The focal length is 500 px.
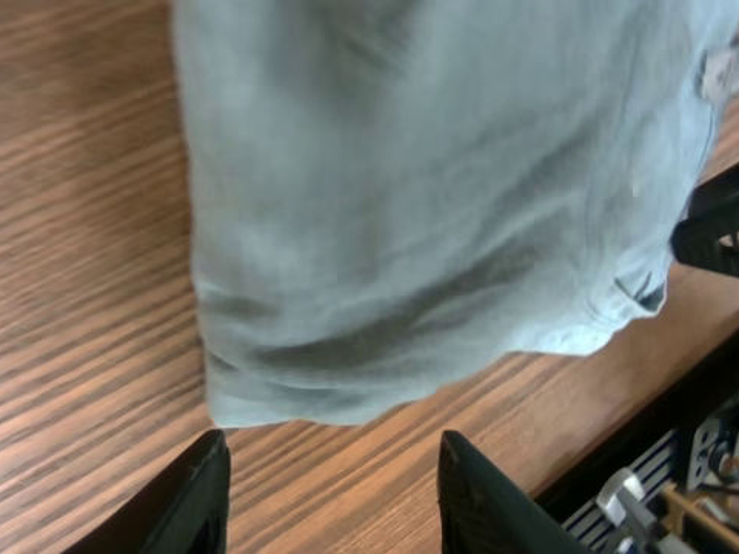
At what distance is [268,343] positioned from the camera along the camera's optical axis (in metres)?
0.130

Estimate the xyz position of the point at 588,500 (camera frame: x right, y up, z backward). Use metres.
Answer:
(0.123, -0.126, -0.287)

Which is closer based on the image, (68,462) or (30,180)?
(30,180)

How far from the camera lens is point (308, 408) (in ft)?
0.468

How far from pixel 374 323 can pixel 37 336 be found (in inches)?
3.36

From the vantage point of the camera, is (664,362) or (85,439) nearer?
(85,439)

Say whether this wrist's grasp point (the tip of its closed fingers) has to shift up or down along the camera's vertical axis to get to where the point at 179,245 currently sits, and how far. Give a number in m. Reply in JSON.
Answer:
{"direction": "up", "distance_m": 0.042}

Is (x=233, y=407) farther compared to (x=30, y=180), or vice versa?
(x=233, y=407)

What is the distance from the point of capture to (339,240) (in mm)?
123

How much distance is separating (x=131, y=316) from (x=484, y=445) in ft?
0.579

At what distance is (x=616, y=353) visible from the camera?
273 mm

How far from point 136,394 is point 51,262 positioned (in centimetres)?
4.5

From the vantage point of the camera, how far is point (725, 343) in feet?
1.117

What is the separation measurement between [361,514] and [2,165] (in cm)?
18.3

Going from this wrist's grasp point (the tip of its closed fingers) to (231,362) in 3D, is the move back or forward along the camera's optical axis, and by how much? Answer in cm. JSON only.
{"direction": "forward", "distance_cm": 3.6}

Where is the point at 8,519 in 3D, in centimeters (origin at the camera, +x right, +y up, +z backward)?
(-10.0, -6.7, -13.1)

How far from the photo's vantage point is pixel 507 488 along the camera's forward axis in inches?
2.82

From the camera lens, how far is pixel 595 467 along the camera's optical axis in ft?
0.975

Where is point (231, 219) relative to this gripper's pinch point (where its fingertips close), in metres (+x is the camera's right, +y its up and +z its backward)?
(-0.025, 0.048, -0.021)

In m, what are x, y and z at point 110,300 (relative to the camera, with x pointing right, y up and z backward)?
(-0.066, -0.006, -0.124)

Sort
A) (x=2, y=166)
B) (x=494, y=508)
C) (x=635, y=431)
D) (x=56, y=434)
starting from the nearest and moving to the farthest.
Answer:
(x=494, y=508)
(x=2, y=166)
(x=56, y=434)
(x=635, y=431)

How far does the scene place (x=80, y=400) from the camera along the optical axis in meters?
0.129

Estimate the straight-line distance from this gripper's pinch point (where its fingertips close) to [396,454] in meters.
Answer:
0.122

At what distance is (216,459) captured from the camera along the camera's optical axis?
8.4 centimetres

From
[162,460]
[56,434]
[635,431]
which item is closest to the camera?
[56,434]

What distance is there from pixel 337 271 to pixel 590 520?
25.4 centimetres

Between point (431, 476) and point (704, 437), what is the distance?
0.629 ft
